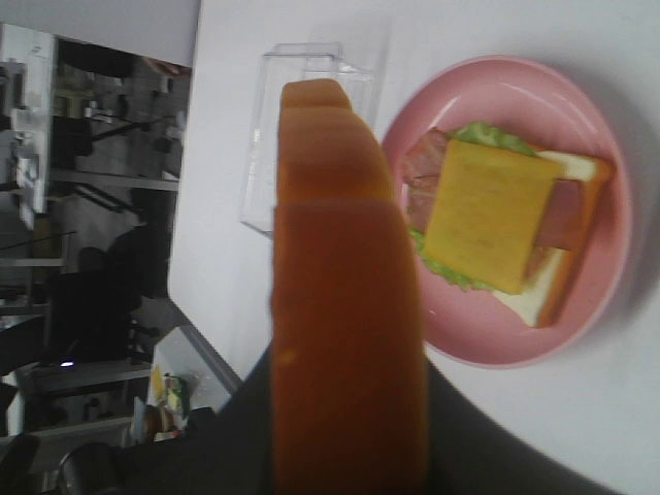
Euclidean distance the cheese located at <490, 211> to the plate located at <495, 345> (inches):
3.7
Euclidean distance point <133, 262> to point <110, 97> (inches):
61.3
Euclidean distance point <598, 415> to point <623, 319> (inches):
2.4
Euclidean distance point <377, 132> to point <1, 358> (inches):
94.6
